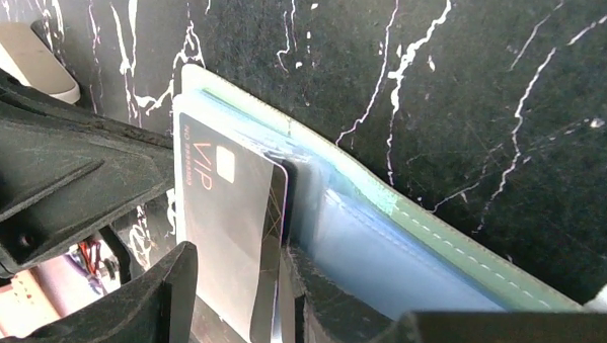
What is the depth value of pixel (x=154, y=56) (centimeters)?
Roughly 18.7 cm from the viewpoint.

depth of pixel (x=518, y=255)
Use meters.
Around 0.099 m.

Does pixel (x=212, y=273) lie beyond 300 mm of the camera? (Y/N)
N

